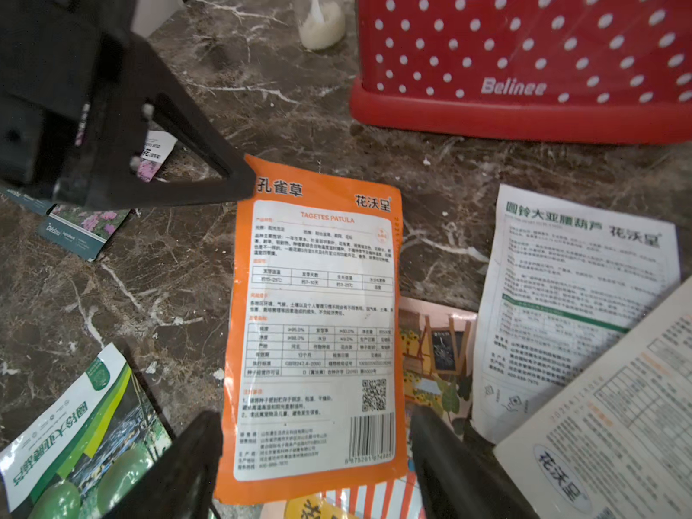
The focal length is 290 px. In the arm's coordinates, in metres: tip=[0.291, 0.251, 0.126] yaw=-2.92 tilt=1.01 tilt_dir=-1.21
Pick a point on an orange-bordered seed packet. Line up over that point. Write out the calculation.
Orange-bordered seed packet: pixel (319, 314)
Spot straight below the gripper: (344, 430)
Gap right in the image ≈ -0.009 m
Gap up in the image ≈ 0.053 m
Image right, in the arm's axes = (cos(yaw), sin(yaw)) = (cos(-2.92), sin(-2.92)) = (-0.976, -0.220)
Image up, in the arm's axes = (-sin(yaw), cos(yaw)) = (0.220, -0.976)
Move = gap right · image right + gap up · image up = -0.009 · (-0.976, -0.220) + 0.053 · (0.220, -0.976) = (0.020, -0.050) m
Target = tip + move = (0.291, 0.251) + (0.020, -0.050) = (0.311, 0.201) m
Length of the move = √(0.020² + (-0.050)²) = 0.054 m
Already lined up (within 0.02 m)? 0.054 ≥ 0.02, so no
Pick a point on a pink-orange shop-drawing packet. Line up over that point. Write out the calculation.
Pink-orange shop-drawing packet: pixel (435, 341)
Spot straight below the gripper: (344, 430)
Gap right in the image ≈ 0.061 m
Gap up in the image ≈ 0.051 m
Image right, in the arm's axes = (cos(yaw), sin(yaw)) = (cos(-2.92), sin(-2.92)) = (-0.976, -0.220)
Image up, in the arm's axes = (-sin(yaw), cos(yaw)) = (0.220, -0.976)
Move = gap right · image right + gap up · image up = 0.061 · (-0.976, -0.220) + 0.051 · (0.220, -0.976) = (-0.048, -0.063) m
Target = tip + move = (0.291, 0.251) + (-0.048, -0.063) = (0.243, 0.188) m
Length of the move = √((-0.048)² + (-0.063)²) = 0.079 m
Already lined up (within 0.02 m)? 0.079 ≥ 0.02, so no
